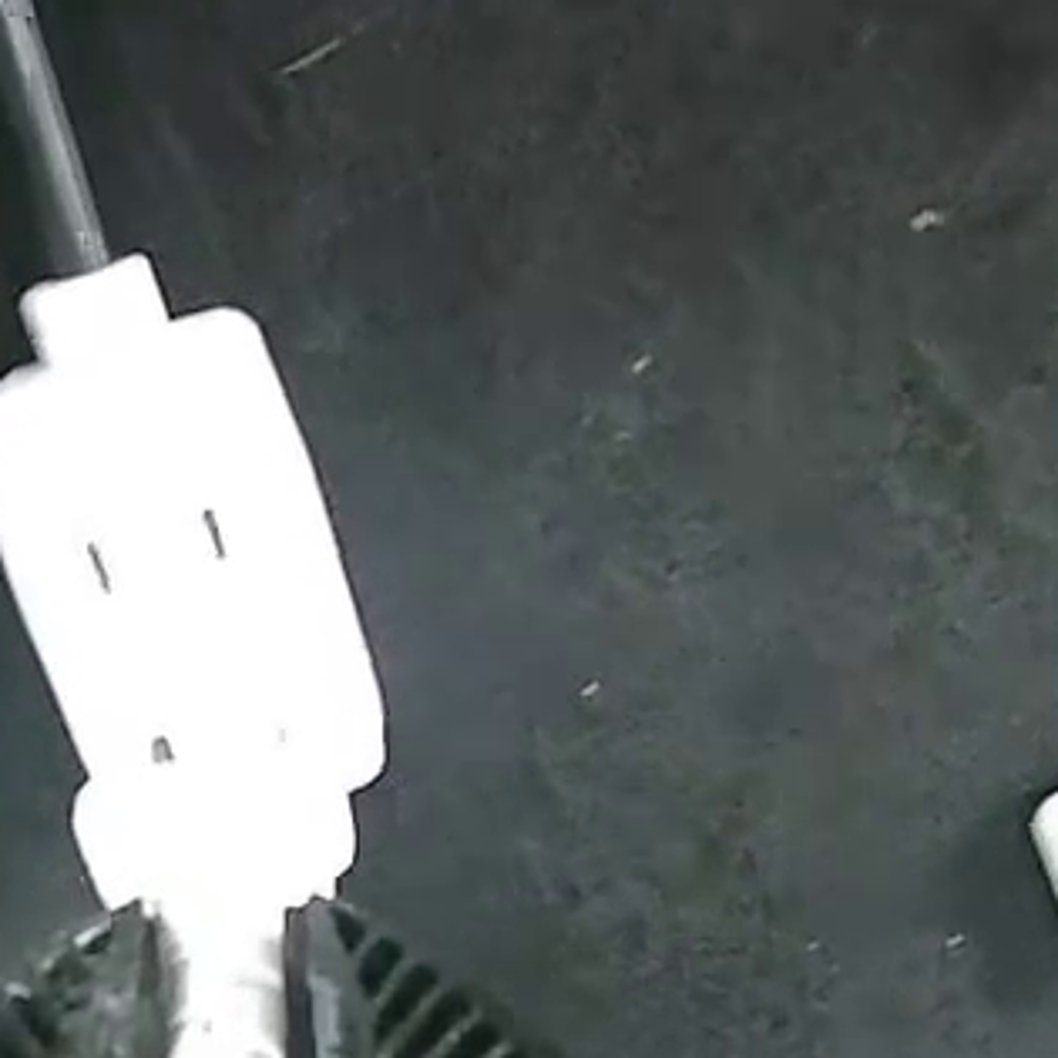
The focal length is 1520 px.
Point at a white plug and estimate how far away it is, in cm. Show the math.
Location: (139, 458)
Endpoints: (67, 731), (365, 648)
Apparent size = √((365 - 67)² + (731 - 648)²) = 309 px
True size ≈ 3.0 cm
Depth = focal length × true size / apparent size = 1520 × 3.0 / 309 = 14.8 cm
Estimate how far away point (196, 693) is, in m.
0.142
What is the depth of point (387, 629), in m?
0.172
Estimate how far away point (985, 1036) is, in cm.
20.3
